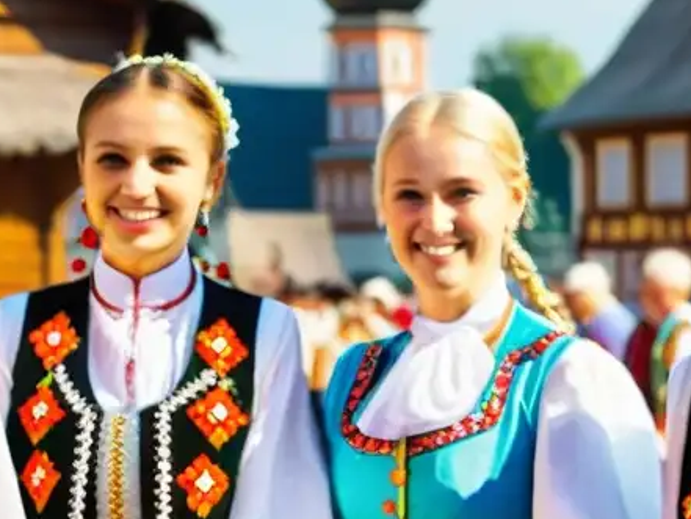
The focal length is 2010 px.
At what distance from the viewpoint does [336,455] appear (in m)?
3.38

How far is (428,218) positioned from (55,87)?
21.7m

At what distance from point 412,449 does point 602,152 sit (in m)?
34.3

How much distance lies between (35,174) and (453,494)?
2158 centimetres

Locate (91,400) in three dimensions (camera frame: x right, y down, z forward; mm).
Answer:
(-421, 234, 3323)

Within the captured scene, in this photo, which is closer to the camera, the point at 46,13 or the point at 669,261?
the point at 669,261

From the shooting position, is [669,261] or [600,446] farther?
[669,261]

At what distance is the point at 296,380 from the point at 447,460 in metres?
0.32

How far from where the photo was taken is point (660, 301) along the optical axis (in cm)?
949

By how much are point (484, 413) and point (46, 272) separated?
844 inches

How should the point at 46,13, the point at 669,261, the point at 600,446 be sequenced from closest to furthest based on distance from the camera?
1. the point at 600,446
2. the point at 669,261
3. the point at 46,13

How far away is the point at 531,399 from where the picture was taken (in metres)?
3.26

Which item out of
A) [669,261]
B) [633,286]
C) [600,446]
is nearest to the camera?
[600,446]

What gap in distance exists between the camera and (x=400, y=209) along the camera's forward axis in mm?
3372

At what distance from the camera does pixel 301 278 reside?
6637 cm

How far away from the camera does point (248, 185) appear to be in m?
79.4

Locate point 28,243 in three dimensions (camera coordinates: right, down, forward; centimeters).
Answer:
(-383, -19, 2432)

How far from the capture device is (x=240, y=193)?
7878cm

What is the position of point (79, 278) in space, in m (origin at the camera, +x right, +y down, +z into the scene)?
(-0.47, 0.03, 3.55)

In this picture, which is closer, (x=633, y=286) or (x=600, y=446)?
(x=600, y=446)

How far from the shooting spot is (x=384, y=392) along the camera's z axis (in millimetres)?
3348

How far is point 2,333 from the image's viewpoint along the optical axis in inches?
135

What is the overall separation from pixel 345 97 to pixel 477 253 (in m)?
75.7
